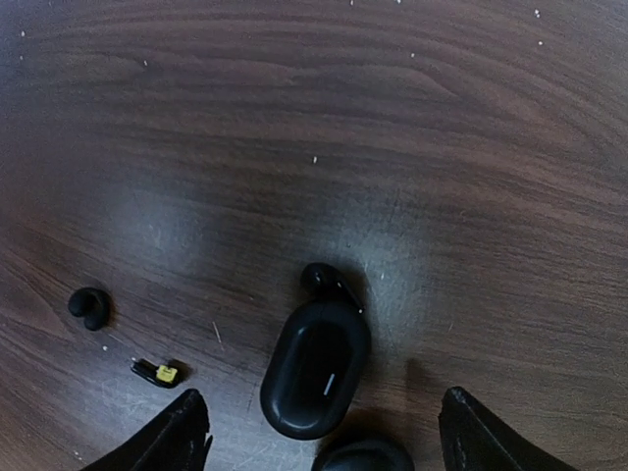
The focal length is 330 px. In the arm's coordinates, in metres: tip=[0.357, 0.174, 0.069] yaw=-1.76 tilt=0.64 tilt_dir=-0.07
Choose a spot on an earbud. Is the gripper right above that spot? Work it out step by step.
Earbud: at (90, 303)
Spot straight below the gripper: (331, 384)
Error right in the picture ~ -0.136 m
Error up in the picture ~ 0.030 m
Picture right, in the arm's axes = (cos(yaw), sin(yaw)) = (cos(-1.76), sin(-1.76)) = (-0.188, -0.982)
Picture up, in the arm's axes = (-sin(yaw), cos(yaw)) = (0.982, -0.188)
Move = error right * picture right + error up * picture up = -0.136 * (-0.188, -0.982) + 0.030 * (0.982, -0.188) = (0.055, 0.128) m
Goal = tip + move = (0.357, 0.174) + (0.055, 0.128) = (0.412, 0.302) m
Distance to move = sqrt(0.055**2 + 0.128**2) = 0.139 m
Lined up (within 0.02 m)? 0.139 >= 0.02, so no
